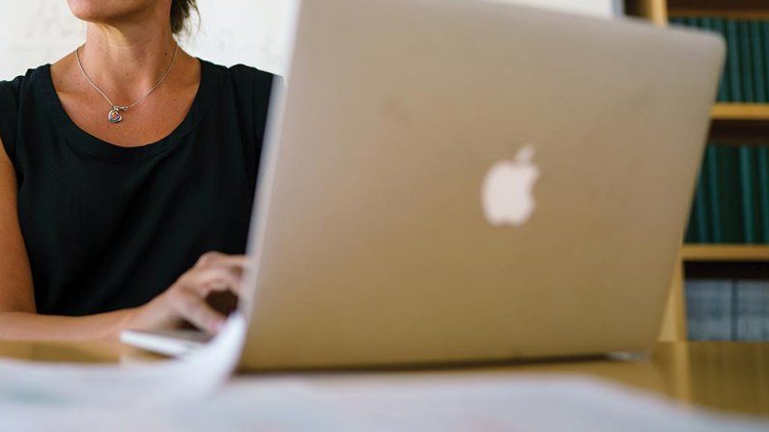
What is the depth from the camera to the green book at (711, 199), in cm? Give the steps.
Edges: (711, 144), (707, 243)
Real size across the view ≈ 27.4 cm
Size in pixels = sqrt((711 - 707)^2 + (243 - 144)^2) = 99 px
Focal length ≈ 880 px
Depth = focal length * real size / size in pixels = 880 * 27.4 / 99 = 243.6 cm
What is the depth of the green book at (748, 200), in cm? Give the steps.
Edges: (746, 146), (752, 242)
Real size across the view ≈ 26.7 cm
Size in pixels = sqrt((752 - 746)^2 + (242 - 146)^2) = 96 px
Depth = focal length * real size / size in pixels = 880 * 26.7 / 96 = 244.8 cm
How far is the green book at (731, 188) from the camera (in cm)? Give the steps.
Edges: (728, 146), (733, 242)
Real size across the view ≈ 26.8 cm
Size in pixels = sqrt((733 - 728)^2 + (242 - 146)^2) = 96 px
Depth = focal length * real size / size in pixels = 880 * 26.8 / 96 = 245.7 cm
